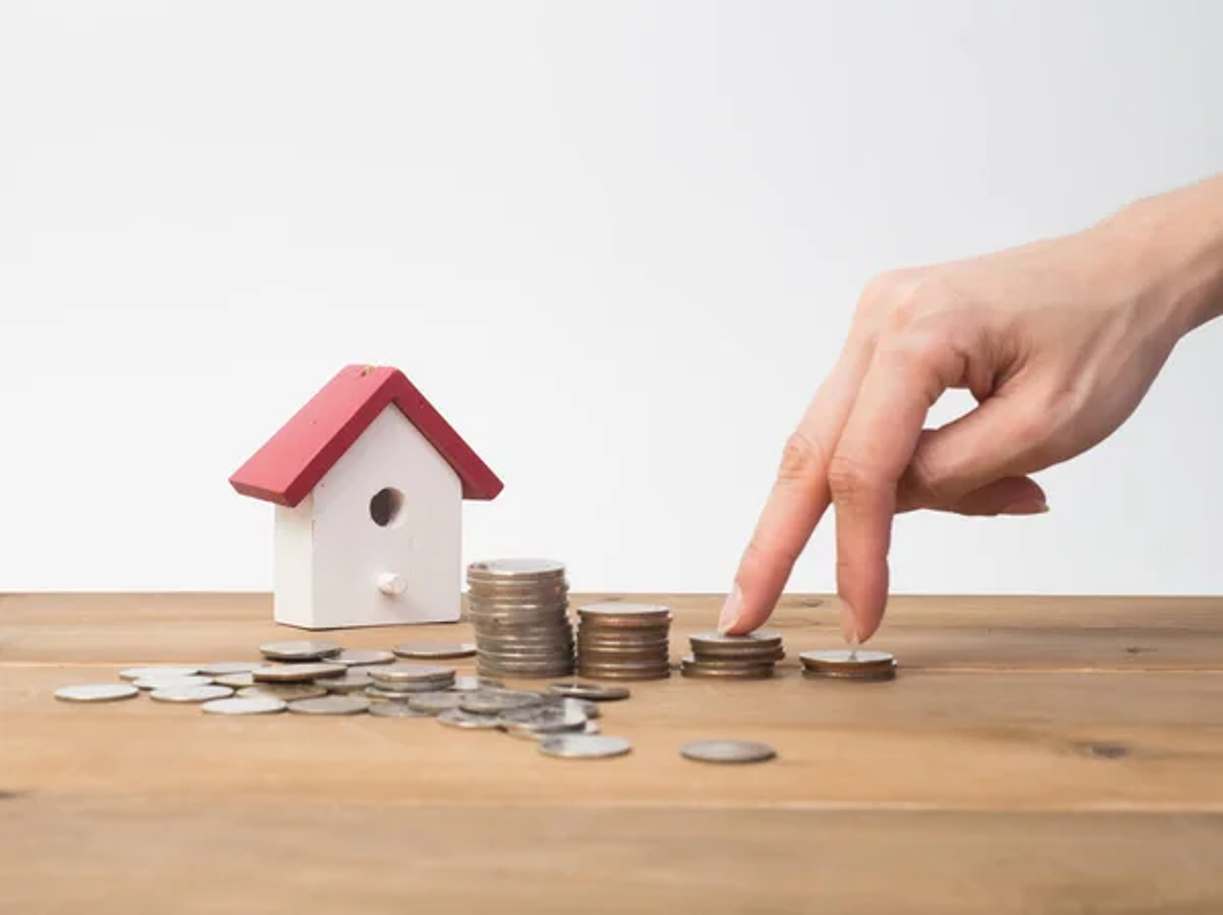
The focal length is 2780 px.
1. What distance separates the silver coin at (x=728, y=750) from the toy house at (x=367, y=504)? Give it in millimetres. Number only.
276
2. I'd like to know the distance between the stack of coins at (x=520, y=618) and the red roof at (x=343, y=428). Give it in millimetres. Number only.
136
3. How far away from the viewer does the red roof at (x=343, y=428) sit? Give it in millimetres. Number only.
840
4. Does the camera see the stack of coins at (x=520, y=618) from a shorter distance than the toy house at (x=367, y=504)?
yes
